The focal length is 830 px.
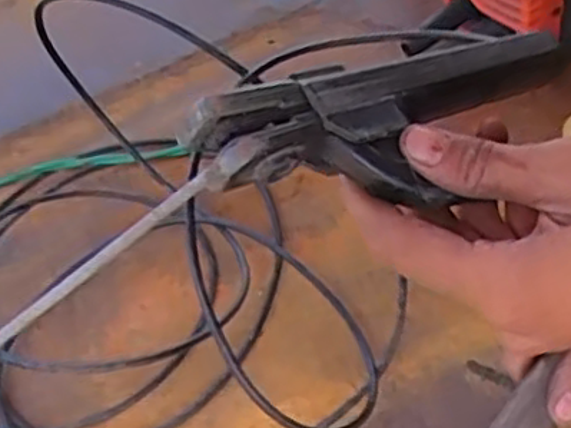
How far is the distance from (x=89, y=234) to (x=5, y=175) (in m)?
0.097

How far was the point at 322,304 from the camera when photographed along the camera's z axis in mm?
545

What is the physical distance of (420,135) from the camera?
0.285 meters

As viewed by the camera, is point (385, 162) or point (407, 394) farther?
point (407, 394)

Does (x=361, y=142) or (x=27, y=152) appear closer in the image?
(x=361, y=142)

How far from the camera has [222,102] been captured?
25.4 centimetres

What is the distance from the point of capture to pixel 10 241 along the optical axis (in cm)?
60.8

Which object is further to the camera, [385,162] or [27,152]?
[27,152]

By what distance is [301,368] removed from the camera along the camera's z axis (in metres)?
0.529

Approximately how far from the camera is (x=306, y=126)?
0.874 ft

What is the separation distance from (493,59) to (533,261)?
4.38 inches

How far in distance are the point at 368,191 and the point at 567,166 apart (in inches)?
2.74

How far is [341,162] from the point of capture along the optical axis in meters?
0.286

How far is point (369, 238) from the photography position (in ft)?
0.929

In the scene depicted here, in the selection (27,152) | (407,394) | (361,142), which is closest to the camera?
(361,142)

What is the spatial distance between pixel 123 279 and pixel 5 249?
0.297 ft

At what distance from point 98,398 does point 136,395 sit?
0.99 inches

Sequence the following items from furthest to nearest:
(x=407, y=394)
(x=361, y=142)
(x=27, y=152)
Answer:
(x=27, y=152) → (x=407, y=394) → (x=361, y=142)

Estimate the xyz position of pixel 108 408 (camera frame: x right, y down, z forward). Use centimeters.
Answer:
(-10.4, 11.4, 52.9)

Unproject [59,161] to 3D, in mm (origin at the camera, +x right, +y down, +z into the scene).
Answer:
(-164, -41, 630)

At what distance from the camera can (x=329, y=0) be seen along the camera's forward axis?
732mm

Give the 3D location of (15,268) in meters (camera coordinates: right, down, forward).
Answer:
(-0.183, 0.035, 0.599)

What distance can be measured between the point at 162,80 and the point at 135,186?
11.1 centimetres
